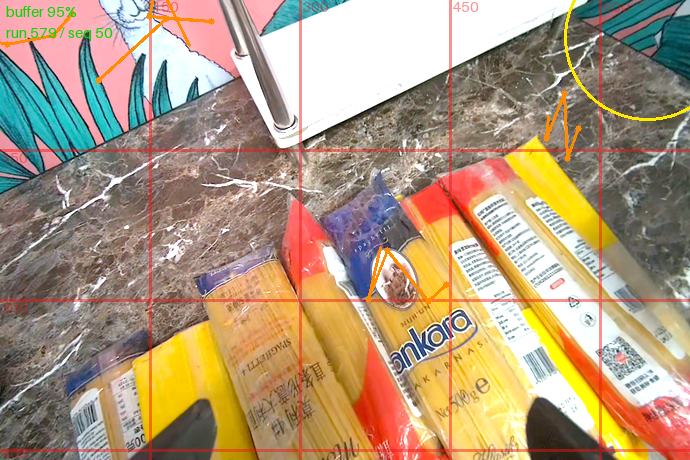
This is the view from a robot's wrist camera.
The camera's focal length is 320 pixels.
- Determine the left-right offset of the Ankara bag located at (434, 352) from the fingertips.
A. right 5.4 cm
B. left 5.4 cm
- A
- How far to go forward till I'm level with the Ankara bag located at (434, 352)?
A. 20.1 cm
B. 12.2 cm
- B
